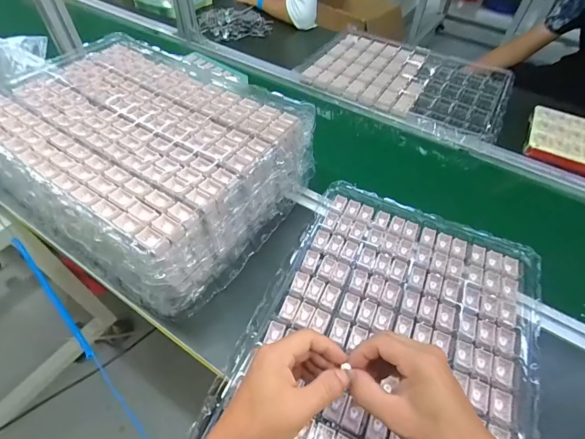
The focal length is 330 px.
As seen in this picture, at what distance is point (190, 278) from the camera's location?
0.434 m

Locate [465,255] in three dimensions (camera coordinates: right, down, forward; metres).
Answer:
(0.274, 0.057, 0.522)

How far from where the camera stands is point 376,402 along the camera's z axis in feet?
0.927

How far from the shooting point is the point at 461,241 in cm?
54.5

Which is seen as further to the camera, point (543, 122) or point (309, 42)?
point (309, 42)

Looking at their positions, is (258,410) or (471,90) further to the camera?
(471,90)

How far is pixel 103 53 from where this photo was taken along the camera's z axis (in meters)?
0.664

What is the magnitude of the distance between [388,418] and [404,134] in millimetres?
662

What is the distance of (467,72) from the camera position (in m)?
0.906

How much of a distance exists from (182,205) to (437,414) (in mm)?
349

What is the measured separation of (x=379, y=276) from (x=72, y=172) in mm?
465

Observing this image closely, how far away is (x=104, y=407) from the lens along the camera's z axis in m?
0.991

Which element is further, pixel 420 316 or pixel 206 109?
pixel 206 109

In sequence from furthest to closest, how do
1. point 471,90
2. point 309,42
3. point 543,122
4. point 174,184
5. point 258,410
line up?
point 309,42
point 471,90
point 543,122
point 174,184
point 258,410

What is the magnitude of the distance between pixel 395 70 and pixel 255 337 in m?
0.800

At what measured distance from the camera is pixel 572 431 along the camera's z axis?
0.545m

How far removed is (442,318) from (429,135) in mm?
439

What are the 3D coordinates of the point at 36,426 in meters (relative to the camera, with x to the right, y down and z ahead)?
(-0.730, 0.589, 0.939)

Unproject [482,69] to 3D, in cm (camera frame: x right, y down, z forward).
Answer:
(50.9, -40.2, 88.4)

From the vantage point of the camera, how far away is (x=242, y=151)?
0.485 meters

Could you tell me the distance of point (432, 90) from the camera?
33.82 inches

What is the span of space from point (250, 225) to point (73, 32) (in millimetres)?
598

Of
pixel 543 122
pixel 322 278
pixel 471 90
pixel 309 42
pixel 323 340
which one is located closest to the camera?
pixel 323 340
